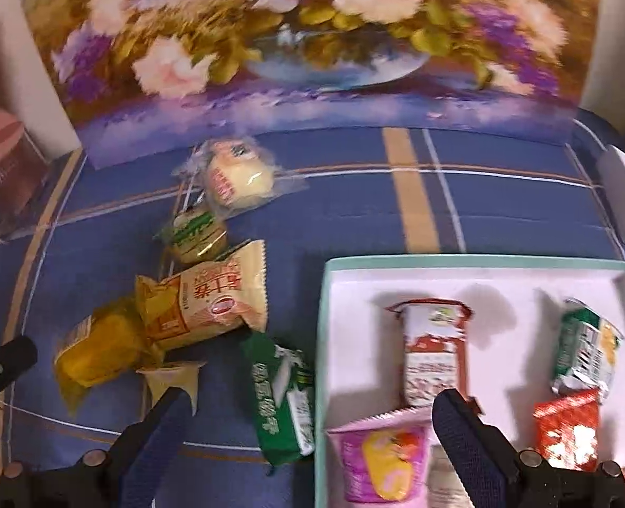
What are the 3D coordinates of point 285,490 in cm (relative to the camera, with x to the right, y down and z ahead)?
(-1.7, 14.8, 16.4)

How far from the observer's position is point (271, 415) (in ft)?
0.506

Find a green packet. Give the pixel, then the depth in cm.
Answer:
[286, 400], 15.6 cm

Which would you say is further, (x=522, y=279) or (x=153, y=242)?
(x=153, y=242)

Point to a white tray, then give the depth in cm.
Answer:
(489, 273), 21.5 cm

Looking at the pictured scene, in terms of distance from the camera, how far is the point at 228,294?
0.195 metres

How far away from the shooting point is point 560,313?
201 mm

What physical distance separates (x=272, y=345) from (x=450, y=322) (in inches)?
4.23

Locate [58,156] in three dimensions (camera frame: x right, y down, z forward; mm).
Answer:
(-411, -179, 396)

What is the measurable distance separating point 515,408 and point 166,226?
11.89 inches

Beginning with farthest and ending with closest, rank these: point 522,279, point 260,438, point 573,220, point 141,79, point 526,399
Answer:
1. point 141,79
2. point 573,220
3. point 522,279
4. point 526,399
5. point 260,438

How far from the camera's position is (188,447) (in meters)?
0.182

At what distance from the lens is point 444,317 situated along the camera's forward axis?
0.606ft

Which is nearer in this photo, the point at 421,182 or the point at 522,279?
the point at 522,279

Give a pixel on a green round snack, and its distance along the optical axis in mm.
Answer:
[196, 236], 243 mm

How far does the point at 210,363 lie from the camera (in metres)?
0.212

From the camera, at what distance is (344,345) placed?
8.13 inches

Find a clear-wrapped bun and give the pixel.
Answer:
(236, 178)

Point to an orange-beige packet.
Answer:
(204, 305)

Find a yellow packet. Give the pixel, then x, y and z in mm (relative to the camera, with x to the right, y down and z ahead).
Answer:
(104, 355), at (-145, 65, 182)

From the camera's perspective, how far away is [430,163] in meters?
0.289

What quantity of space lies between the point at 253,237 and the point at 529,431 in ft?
0.848

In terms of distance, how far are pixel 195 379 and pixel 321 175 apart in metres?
0.200
